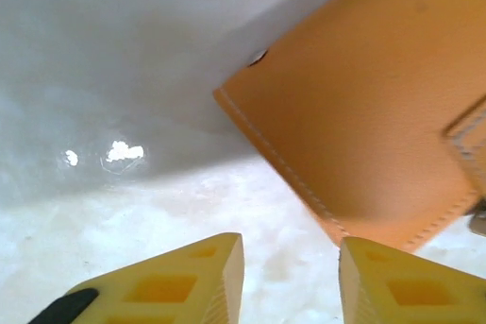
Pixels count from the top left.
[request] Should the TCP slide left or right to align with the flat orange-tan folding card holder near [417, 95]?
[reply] Right.
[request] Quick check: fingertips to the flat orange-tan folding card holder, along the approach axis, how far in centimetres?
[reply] 2.4 cm.
